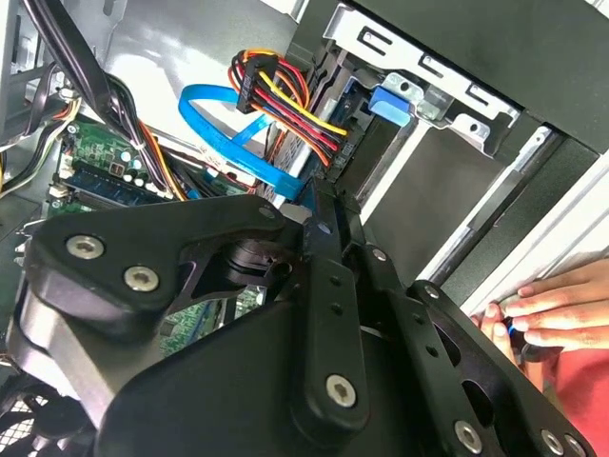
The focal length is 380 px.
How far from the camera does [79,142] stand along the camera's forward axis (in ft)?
0.971

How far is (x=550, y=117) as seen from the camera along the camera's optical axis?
142 millimetres

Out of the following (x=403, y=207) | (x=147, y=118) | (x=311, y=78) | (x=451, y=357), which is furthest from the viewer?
(x=147, y=118)

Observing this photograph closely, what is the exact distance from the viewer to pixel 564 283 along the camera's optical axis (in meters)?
0.396

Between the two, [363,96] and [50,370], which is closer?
[50,370]

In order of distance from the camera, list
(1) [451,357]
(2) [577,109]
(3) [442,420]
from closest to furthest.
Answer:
(3) [442,420], (1) [451,357], (2) [577,109]

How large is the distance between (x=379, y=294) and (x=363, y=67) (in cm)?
9.8

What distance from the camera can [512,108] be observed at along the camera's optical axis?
14.4cm

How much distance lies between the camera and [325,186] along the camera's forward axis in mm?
157

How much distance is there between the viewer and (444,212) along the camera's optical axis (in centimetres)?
22.2

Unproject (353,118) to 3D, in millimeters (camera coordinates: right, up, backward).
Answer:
(21, 45, -160)

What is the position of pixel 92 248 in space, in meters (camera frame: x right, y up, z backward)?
(-0.041, -0.004, -0.072)

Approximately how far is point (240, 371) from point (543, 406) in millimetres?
76

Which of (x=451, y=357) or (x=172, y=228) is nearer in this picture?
(x=172, y=228)

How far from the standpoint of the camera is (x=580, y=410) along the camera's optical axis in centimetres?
57.6

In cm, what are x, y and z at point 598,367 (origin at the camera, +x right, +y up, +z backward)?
(44.6, -21.5, -56.3)

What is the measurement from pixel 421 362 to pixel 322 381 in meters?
0.027

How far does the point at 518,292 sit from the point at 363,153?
0.347 m

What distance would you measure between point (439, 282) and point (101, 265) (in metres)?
0.155

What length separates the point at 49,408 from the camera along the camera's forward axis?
0.321 meters

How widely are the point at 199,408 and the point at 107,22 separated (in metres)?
0.237

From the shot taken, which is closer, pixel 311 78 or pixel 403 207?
pixel 311 78

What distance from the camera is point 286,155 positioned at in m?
0.214
